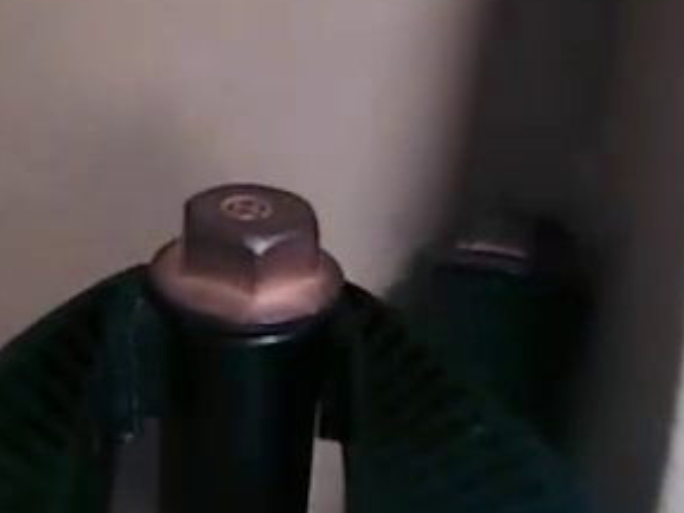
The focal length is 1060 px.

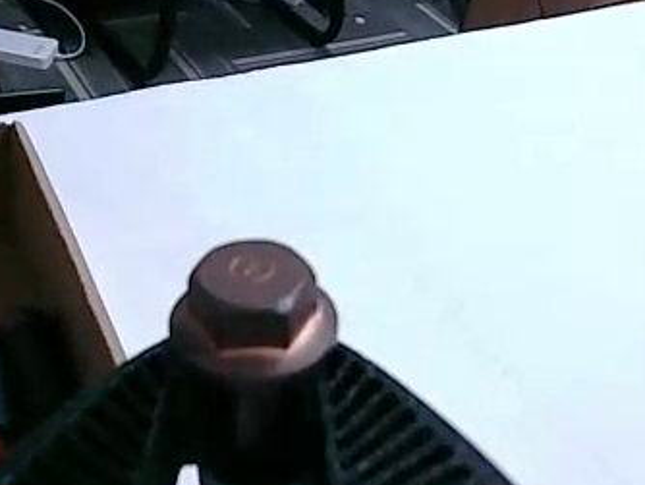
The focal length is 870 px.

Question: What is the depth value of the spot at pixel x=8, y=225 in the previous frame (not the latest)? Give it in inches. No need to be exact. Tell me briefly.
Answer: About 6 inches from the camera.

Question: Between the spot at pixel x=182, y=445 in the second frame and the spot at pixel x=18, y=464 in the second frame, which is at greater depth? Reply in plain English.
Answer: The spot at pixel x=182, y=445 in the second frame, by depth.

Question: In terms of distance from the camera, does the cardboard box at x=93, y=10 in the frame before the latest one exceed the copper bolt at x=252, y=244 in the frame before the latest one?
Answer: Yes.

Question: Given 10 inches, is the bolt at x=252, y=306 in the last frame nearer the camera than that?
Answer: Yes.

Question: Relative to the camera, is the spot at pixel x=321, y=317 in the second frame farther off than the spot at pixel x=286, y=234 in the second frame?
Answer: No.

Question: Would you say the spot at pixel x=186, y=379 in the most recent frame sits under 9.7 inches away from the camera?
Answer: Yes.

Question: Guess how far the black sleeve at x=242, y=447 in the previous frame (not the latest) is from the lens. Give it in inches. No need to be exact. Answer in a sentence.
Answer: Its depth is about 5 inches.

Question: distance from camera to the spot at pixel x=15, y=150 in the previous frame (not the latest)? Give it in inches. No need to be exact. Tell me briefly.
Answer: 7 inches.

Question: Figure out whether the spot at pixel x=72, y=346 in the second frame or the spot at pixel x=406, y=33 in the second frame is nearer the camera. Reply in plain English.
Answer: Looks like the spot at pixel x=72, y=346 in the second frame.

